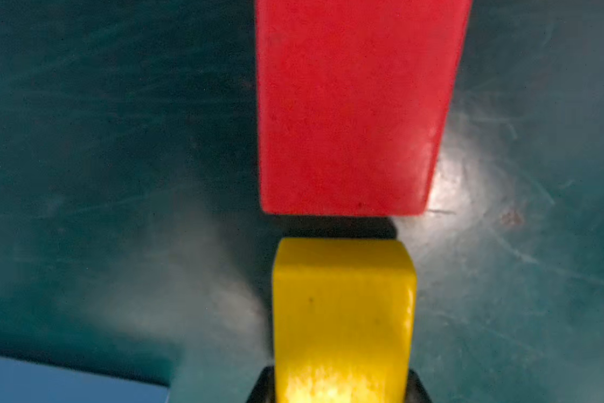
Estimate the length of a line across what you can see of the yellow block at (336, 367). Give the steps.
Physical size ≈ 2.8 cm
Edge pixels: (276, 366), (408, 369)
Size in pixels = √((408 − 276)² + (369 − 366)²) = 132 px
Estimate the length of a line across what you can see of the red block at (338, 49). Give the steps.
Physical size ≈ 3.2 cm
Edge pixels: (257, 49), (461, 49)
Size in pixels = 461 − 257 = 204 px
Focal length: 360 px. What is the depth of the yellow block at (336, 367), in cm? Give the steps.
Depth = focal length × physical size / size in pixels = 360 × 2.8 / 132 = 7.6 cm
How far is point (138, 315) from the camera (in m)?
0.092
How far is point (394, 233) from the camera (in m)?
0.087
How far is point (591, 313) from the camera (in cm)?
10.1
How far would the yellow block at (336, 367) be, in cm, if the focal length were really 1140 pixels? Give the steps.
Depth = focal length × physical size / size in pixels = 1140 × 2.8 / 132 = 24.2 cm
